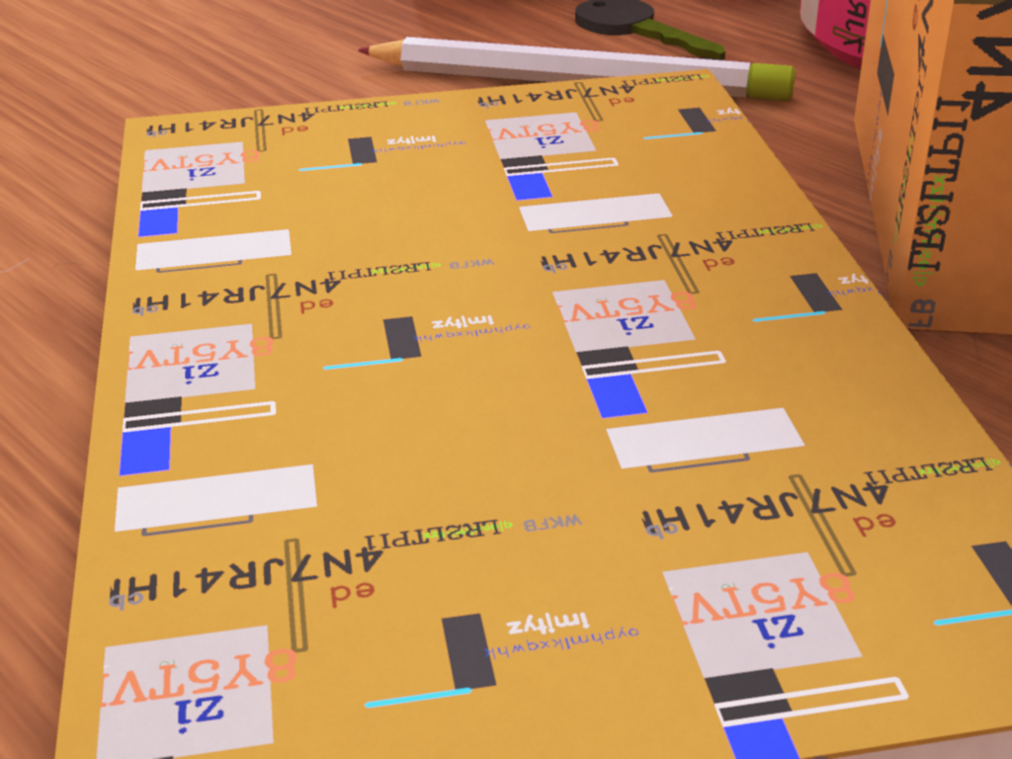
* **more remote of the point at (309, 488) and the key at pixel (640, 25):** The key at pixel (640, 25).
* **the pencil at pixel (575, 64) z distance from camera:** 363 millimetres.
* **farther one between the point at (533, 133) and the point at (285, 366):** The point at (533, 133).
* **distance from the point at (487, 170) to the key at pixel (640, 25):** 122 millimetres.
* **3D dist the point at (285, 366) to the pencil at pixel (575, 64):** 160 millimetres.
